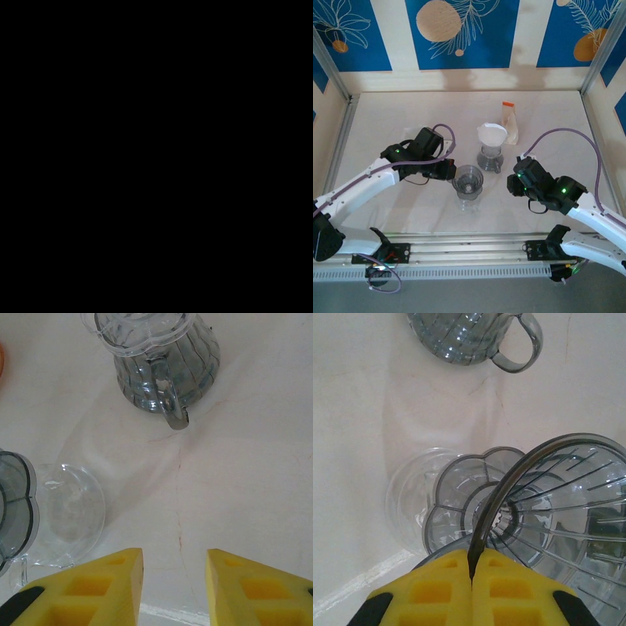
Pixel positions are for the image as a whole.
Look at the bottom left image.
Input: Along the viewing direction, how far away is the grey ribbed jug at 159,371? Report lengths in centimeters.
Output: 19.4
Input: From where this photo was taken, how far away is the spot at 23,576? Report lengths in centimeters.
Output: 29.3
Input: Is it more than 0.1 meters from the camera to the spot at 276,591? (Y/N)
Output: N
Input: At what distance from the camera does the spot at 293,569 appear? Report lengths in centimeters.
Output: 21.6
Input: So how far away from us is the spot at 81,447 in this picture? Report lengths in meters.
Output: 0.301
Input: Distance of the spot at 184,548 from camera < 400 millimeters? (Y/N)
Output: Y
